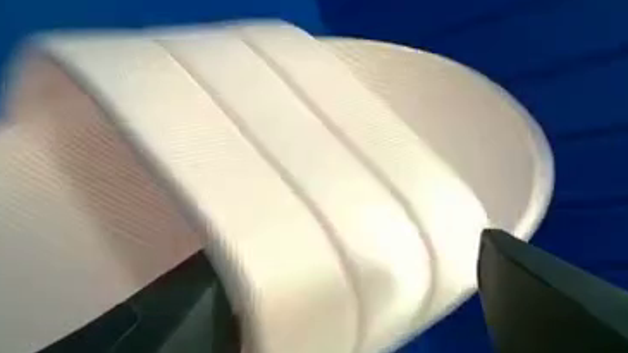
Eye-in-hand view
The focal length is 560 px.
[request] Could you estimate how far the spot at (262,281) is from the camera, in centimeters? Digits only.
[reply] 9.5
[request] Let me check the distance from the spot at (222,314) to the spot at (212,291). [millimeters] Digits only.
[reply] 6
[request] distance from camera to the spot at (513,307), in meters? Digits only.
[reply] 0.090
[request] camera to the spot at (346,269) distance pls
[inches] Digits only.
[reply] 4.2
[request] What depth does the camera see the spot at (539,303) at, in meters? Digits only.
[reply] 0.082
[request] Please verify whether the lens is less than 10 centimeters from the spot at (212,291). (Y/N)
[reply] Y
